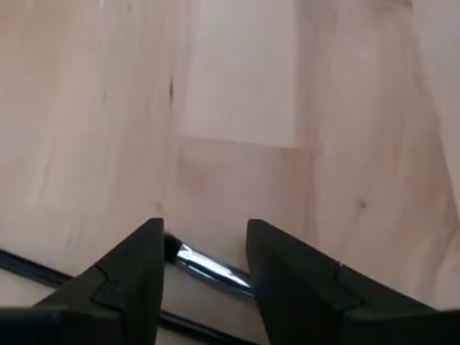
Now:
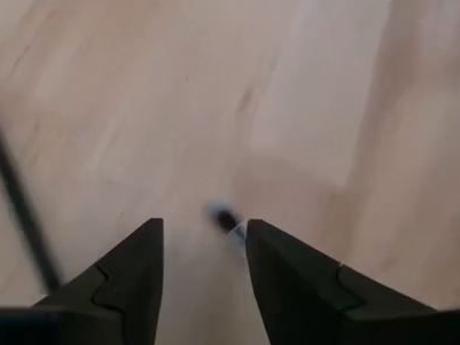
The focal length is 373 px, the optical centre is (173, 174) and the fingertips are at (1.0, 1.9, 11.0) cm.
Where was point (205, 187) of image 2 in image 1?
[149, 185]
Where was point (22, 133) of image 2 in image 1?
out of view
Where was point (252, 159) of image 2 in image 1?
[191, 144]
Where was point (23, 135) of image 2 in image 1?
out of view
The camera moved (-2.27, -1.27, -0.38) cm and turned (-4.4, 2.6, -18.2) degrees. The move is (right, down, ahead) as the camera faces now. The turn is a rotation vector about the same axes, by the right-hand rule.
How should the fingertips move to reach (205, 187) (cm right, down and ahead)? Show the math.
Same point in image 1: (149, 185)
Lens distortion: small
Without the rotation = (149, 185) rotated by (4.4, -2.6, 18.2) degrees = (134, 146)
Disparity in x = 134 - 205 = -71 px
Pixels from centre = 134 - 173 = -39 px
Depth = (focal length × move right - pixels from centre × move ahead) / disparity = (373 × (-2.27) - (-39) × (-0.38)) / (-71) = (-846.71 - 14.82) / (-71) = -861.53 / (-71) = 12.1 cm
Right of the camera = (x - centre x) × depth / focal length = (205 - 173) × 12.1 / 373 = 1.0 cm
Down from the camera = (y - centre y) × depth / focal length = (187 - 174) × 12.1 / 373 = 0.4 cm
Offset = (right, down, depth) - fingertips = (1.0, 0.4, 12.1) - (1.0, 1.9, 11.0) = (0.0, -1.5, 1.1) cm
Would the fingertips close on that exact spot? no
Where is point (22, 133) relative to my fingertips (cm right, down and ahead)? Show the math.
Same point in image 1: out of view, so can't triangulate
Estimated depth ≈ 11.6 cm
Right of the camera = (x - centre x) × depth / focal length = (22 - 173) × 11.6 / 373 = -4.7 cm
Down from the camera = (y - centre y) × depth / focal length = (133 - 174) × 11.6 / 373 = -1.3 cm
Offset = (right, down, depth) - fingertips = (-4.7, -1.3, 11.6) - (1.0, 1.9, 11.0) = (-5.7, -3.2, 0.6) cm
Would the fingertips close on that exact spot? no
